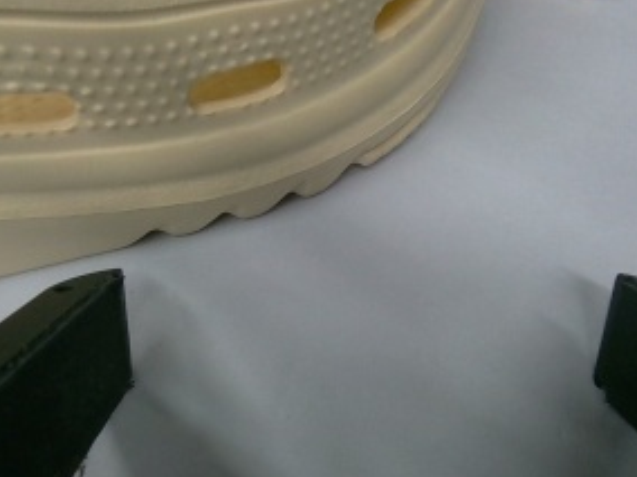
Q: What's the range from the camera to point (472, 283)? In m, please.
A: about 0.113 m
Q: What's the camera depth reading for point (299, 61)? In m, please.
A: about 0.092 m
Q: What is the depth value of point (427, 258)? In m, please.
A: about 0.116 m
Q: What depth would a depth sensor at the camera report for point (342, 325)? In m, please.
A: about 0.109 m
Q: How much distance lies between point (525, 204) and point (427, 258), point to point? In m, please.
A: about 0.030 m
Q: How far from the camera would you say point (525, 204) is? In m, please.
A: about 0.122 m
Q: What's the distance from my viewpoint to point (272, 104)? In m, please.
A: about 0.096 m
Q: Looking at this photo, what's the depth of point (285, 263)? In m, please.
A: about 0.115 m
